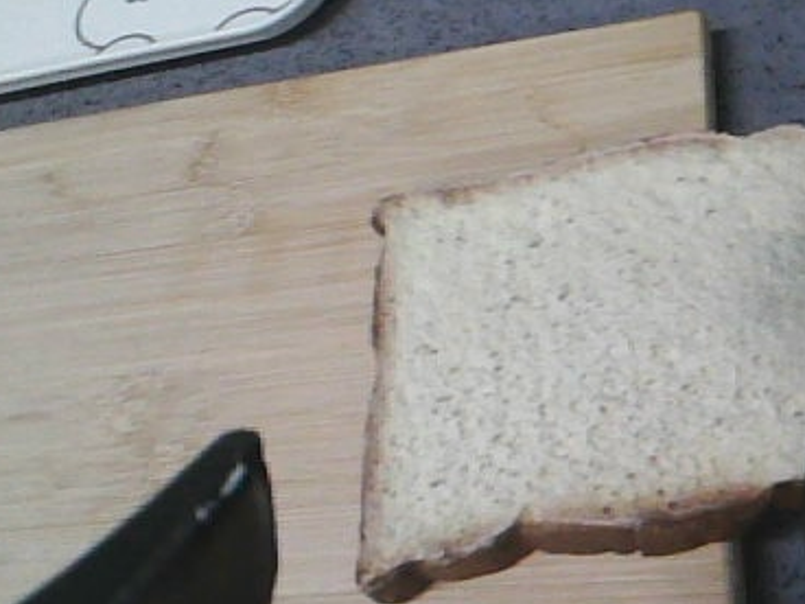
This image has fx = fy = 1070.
Compared with the fingertips, the cutting board at (x=152, y=283) sits off to the side by 125 millimetres left.
The side of the gripper that the bread is on is the right.
Depth-wise, along the approach, the bread lies in front of the fingers by 144 millimetres.
